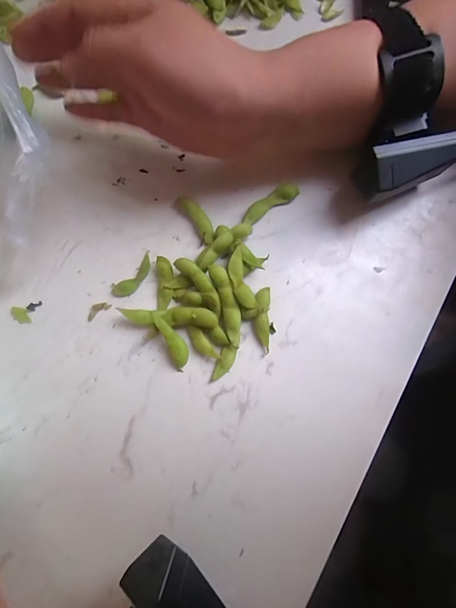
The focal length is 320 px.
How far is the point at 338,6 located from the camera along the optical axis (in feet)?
0.930

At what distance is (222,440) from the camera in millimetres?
222

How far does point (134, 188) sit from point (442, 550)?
36.2cm

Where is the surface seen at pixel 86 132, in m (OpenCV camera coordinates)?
(-0.119, -0.144, 0.267)

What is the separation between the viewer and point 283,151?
0.755 ft

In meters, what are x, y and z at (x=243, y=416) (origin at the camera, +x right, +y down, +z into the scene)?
(0.011, 0.079, 0.225)

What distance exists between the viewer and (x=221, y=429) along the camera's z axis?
22.4cm

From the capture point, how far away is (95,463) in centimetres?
22.3

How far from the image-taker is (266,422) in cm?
22.4

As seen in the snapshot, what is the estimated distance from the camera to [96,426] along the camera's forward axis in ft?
0.745

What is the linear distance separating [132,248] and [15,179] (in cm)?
8.5

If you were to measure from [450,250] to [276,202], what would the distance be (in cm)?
13.9

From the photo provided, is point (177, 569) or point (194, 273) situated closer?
point (177, 569)

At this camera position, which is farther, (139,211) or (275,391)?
(139,211)

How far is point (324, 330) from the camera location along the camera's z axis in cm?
23.6

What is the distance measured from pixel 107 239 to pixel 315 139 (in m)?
0.172

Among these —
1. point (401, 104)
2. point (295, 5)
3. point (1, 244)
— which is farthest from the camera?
point (295, 5)

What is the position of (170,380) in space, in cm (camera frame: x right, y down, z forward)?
(-4.1, 5.6, 23.0)

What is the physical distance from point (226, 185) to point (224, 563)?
0.270 m

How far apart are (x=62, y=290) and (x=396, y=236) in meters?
0.263

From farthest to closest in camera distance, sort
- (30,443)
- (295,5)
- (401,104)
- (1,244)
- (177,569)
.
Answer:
(295,5) > (1,244) > (30,443) > (401,104) > (177,569)

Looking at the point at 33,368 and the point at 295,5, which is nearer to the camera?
the point at 33,368

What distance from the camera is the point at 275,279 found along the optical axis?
0.797 feet
